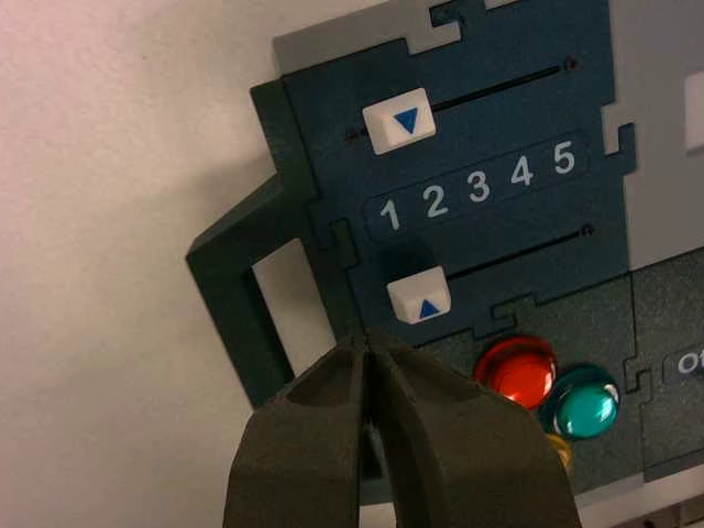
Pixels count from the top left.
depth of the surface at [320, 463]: 7.1 cm.
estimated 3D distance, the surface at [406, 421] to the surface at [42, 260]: 20.8 cm.
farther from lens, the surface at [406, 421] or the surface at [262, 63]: The surface at [262, 63].
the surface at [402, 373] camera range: 10.3 cm.
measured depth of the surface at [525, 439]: 7.5 cm.
